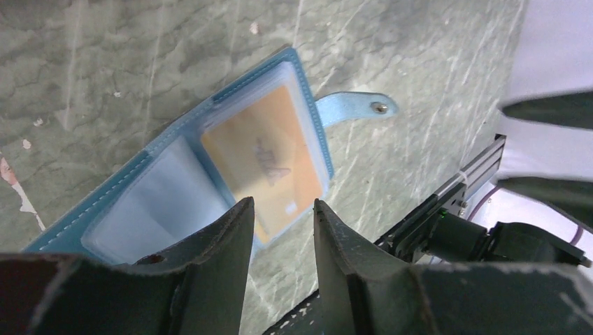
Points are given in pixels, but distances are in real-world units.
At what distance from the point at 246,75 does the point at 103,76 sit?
0.221 feet

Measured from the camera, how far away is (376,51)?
0.230 m

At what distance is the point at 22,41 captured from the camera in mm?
101

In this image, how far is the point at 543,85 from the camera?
49.3 cm

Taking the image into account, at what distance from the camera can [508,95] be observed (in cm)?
50.7

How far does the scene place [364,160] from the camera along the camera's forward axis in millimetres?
266

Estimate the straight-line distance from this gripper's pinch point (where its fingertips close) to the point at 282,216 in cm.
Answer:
4.6

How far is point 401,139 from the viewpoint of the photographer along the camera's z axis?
0.980 feet

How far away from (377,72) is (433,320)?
0.765ft

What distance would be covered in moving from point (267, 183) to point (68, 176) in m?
0.093

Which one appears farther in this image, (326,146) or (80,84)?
(326,146)

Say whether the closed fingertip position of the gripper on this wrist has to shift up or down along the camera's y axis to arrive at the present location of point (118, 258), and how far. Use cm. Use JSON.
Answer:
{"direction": "down", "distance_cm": 2.3}

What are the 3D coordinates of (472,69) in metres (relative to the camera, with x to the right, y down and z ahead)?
(0.216, -0.123, 0.366)

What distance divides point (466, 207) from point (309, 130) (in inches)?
15.52

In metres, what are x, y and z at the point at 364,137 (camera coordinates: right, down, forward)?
(0.058, -0.027, 0.255)

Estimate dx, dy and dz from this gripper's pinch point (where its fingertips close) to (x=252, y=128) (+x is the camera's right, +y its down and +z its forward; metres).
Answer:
(-0.017, -0.039, 0.011)

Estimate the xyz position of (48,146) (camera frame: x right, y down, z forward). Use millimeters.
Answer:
(-95, -9, 114)

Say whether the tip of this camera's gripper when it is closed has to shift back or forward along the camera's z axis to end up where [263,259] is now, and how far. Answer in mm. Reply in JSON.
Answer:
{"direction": "forward", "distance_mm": 68}

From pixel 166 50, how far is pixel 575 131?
628mm

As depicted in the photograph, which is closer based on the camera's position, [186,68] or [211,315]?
[211,315]

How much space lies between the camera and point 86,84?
11.6cm

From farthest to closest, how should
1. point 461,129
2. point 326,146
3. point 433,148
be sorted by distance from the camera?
point 461,129
point 433,148
point 326,146

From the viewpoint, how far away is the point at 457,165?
437 mm

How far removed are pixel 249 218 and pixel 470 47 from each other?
0.345 meters

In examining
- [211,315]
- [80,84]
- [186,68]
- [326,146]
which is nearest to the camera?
[211,315]

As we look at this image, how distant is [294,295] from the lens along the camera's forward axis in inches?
10.19

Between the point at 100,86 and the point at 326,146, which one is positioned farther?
the point at 326,146
